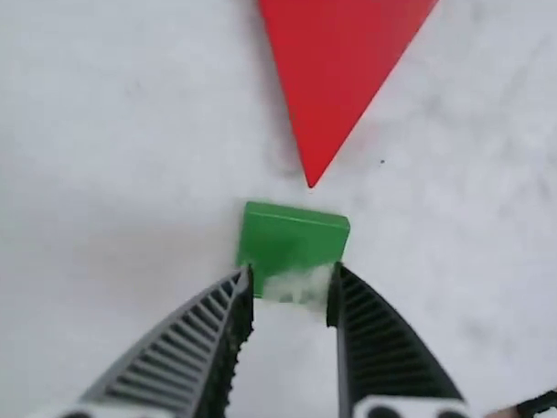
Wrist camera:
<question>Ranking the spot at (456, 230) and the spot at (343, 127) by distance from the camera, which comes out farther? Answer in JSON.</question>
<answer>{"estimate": "spot at (456, 230)"}</answer>
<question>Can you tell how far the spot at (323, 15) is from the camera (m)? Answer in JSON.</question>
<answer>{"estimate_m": 0.103}</answer>
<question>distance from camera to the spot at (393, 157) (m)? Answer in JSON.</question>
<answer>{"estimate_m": 0.133}</answer>
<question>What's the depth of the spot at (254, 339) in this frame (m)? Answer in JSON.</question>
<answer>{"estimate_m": 0.169}</answer>
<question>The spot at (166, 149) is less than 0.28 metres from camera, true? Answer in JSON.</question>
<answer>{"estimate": true}</answer>
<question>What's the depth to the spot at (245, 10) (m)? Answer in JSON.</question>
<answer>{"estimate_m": 0.114}</answer>
